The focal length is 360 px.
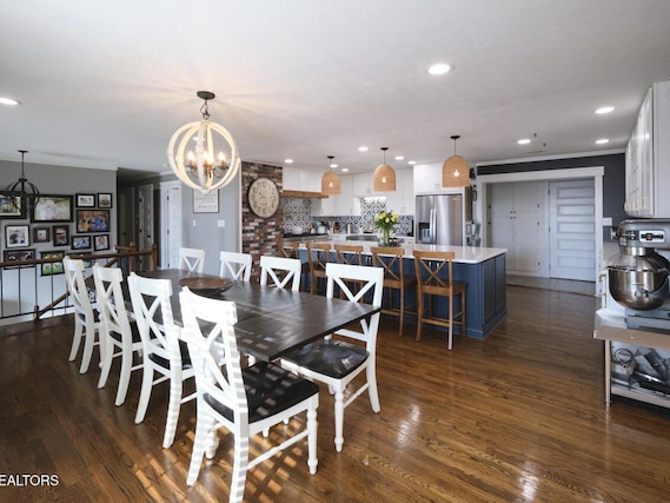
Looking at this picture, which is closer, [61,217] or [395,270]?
[395,270]

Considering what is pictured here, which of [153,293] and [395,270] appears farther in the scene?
[395,270]

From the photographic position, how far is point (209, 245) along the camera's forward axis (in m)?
6.47

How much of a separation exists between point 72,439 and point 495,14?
319cm

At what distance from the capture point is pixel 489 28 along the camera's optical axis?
6.16 ft

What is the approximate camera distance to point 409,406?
2.39m

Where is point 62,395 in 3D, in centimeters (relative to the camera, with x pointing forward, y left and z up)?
(253, 194, -102)

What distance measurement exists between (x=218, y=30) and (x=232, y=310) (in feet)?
4.82

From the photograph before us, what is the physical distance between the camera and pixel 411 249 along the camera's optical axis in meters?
4.67

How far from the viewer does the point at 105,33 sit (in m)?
1.86

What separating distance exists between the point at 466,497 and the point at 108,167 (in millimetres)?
7363

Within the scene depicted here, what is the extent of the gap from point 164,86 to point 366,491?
113 inches

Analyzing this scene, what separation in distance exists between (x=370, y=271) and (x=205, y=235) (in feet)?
16.2

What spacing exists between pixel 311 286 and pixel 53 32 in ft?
11.5

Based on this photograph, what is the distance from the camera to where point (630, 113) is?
3481mm

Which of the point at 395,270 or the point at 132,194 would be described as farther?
the point at 132,194

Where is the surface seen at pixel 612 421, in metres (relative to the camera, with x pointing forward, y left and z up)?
(2.22, -1.70, -1.04)

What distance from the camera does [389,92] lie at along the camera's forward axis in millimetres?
2786

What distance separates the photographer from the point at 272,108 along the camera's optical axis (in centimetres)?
318

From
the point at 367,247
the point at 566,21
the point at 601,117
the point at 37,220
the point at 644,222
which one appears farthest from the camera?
the point at 37,220

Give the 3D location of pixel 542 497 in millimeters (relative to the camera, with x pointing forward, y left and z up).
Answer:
(1612, -925, -1099)

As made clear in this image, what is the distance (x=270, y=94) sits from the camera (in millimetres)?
2814

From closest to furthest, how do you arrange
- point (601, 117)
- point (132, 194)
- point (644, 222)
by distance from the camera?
1. point (644, 222)
2. point (601, 117)
3. point (132, 194)
